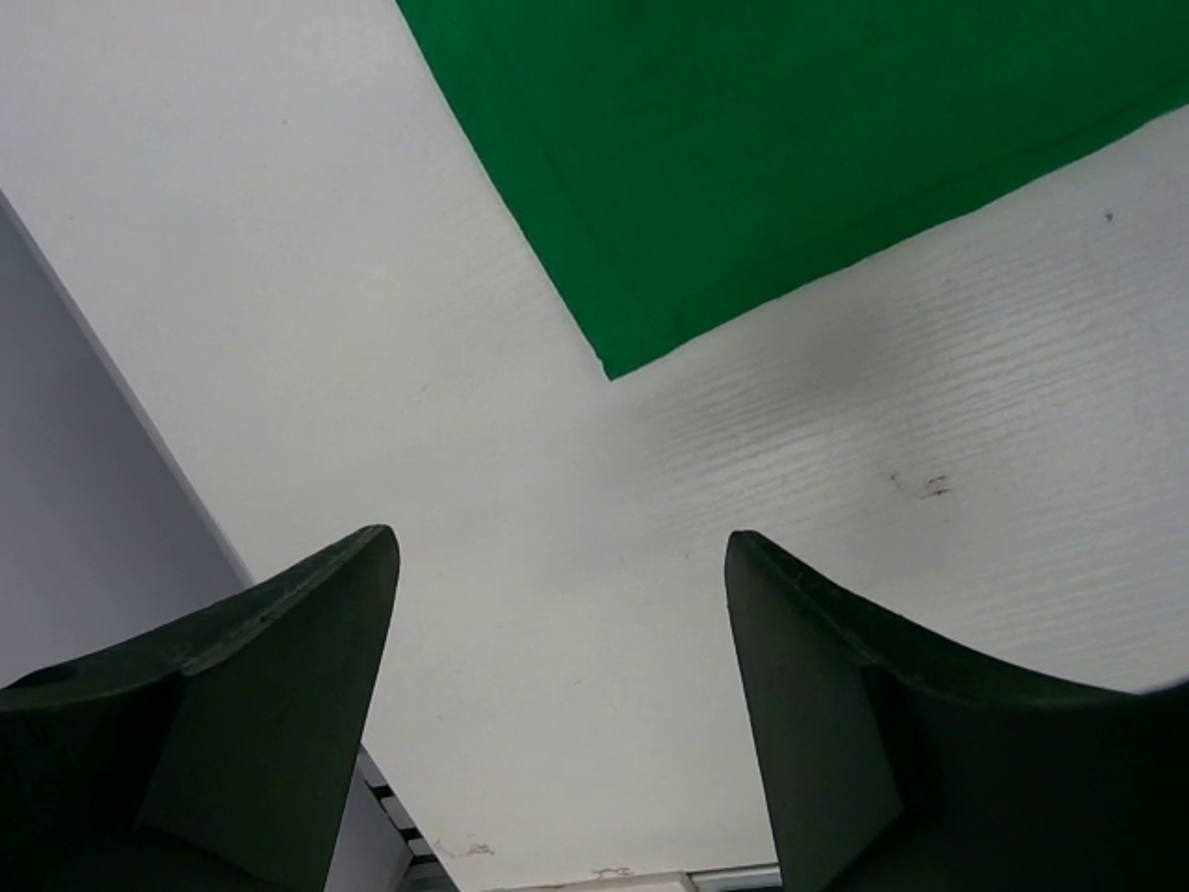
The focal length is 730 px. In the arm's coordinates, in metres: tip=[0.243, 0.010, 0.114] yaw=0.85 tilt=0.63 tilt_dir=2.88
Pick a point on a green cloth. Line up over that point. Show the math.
Green cloth: pixel (692, 157)
Where the gripper would land: (665, 415)
Gap right in the picture: about 0.006 m
Gap up in the picture: about 0.078 m
Picture right, in the arm's axes = (cos(yaw), sin(yaw)) = (cos(0.85), sin(0.85)) = (0.660, 0.751)
Picture up, in the arm's axes = (-sin(yaw), cos(yaw)) = (-0.751, 0.660)
Move = gap right * picture right + gap up * picture up = 0.006 * (0.660, 0.751) + 0.078 * (-0.751, 0.660) = (-0.055, 0.056) m
New position = tip + move = (0.243, 0.010) + (-0.055, 0.056) = (0.188, 0.066) m
Length of the move = sqrt((-0.055)^2 + 0.056^2) = 0.078 m
Already lined up (within 0.02 m)? 0.078 >= 0.02, so no
